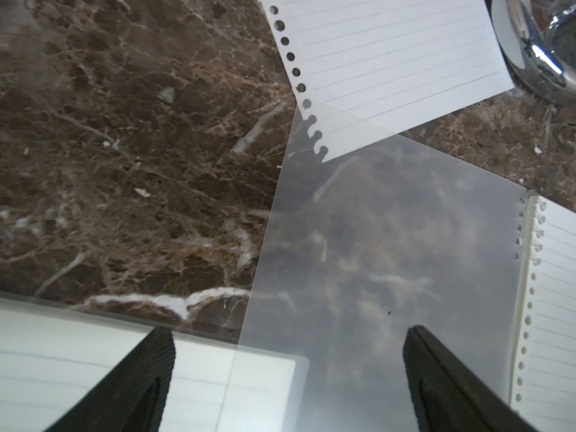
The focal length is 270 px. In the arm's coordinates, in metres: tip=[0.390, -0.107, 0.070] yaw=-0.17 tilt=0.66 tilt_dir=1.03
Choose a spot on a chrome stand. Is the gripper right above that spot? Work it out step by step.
Chrome stand: pixel (560, 27)
Spot straight below the gripper: (259, 301)
Error right in the picture ≈ 0.236 m
Error up in the picture ≈ 0.184 m
Picture right, in the arm's axes = (cos(yaw), sin(yaw)) = (cos(-0.17), sin(-0.17)) = (0.986, -0.169)
Picture up, in the arm's axes = (-sin(yaw), cos(yaw)) = (0.169, 0.986)
Move = error right · picture right + error up · picture up = 0.236 · (0.986, -0.169) + 0.184 · (0.169, 0.986) = (0.264, 0.142) m
New position = tip + move = (0.390, -0.107) + (0.264, 0.142) = (0.654, 0.035) m
Length of the move = √(0.264² + 0.142²) = 0.300 m
Lined up (within 0.02 m)? 0.300 ≥ 0.02, so no
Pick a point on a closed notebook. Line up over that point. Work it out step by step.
Closed notebook: pixel (26, 357)
Spot straight below the gripper: (259, 301)
Error right in the picture ≈ -0.101 m
Error up in the picture ≈ -0.014 m
Picture right, in the arm's axes = (cos(yaw), sin(yaw)) = (cos(-0.17), sin(-0.17)) = (0.986, -0.169)
Picture up, in the arm's axes = (-sin(yaw), cos(yaw)) = (0.169, 0.986)
Move = error right · picture right + error up · picture up = -0.101 · (0.986, -0.169) + (-0.014) · (0.169, 0.986) = (-0.102, 0.003) m
New position = tip + move = (0.390, -0.107) + (-0.102, 0.003) = (0.288, -0.104) m
Length of the move = √((-0.102)² + 0.003²) = 0.102 m
Lined up to begin with (within 0.02 m)? 0.102 ≥ 0.02, so no
